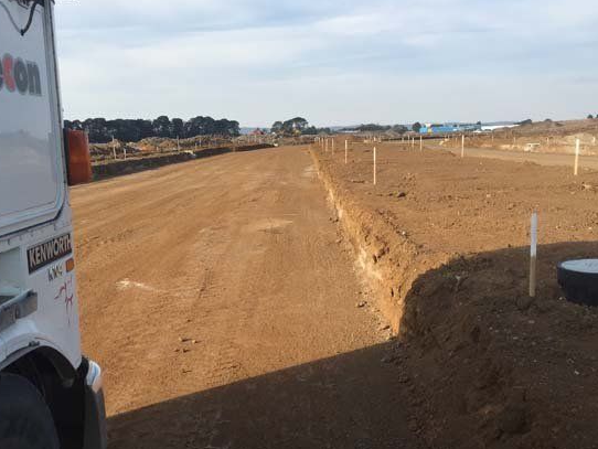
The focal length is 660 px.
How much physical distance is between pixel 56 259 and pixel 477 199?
1485cm

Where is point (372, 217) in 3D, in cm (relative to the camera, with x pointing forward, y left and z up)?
(1335, -147, 13)

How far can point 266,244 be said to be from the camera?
13.6 meters

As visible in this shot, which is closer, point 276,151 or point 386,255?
point 386,255

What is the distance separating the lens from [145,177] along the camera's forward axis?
1341 inches

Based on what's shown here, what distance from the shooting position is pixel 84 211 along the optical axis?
767 inches

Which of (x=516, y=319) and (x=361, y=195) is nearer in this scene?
(x=516, y=319)

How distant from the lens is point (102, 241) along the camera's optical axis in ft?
47.0

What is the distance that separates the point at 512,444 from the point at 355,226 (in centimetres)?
956

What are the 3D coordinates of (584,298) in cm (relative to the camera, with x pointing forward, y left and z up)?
(635, -270, -70)

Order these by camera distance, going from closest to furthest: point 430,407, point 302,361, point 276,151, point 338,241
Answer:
point 430,407, point 302,361, point 338,241, point 276,151

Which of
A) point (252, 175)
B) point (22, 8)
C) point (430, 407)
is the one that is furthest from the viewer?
point (252, 175)

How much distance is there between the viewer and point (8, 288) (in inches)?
116

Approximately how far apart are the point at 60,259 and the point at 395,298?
585 cm

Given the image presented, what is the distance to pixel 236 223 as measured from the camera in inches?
652

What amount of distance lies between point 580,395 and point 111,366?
4543mm

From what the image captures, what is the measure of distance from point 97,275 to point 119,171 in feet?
92.9

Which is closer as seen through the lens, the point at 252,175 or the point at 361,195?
the point at 361,195

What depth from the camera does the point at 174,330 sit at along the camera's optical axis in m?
8.08

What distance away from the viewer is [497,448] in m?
4.53

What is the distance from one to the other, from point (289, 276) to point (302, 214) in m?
7.57

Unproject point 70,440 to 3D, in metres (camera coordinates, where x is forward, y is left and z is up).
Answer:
(3.66, 1.30, -1.23)

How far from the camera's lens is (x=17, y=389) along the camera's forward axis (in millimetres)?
2731
